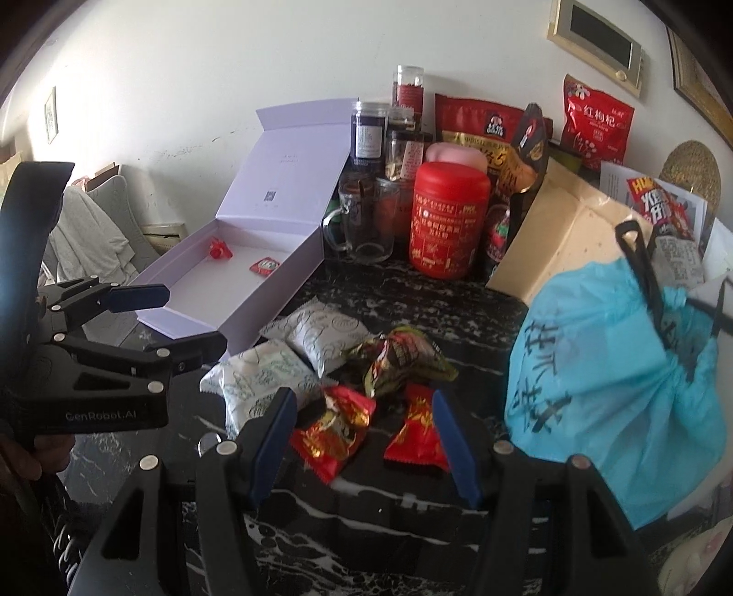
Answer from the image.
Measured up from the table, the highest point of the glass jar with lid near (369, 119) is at 22.7 centimeters.
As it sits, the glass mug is 10.8 centimeters tall.
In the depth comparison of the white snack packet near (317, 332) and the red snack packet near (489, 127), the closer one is the white snack packet.
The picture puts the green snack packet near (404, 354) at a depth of 23.2 centimeters.
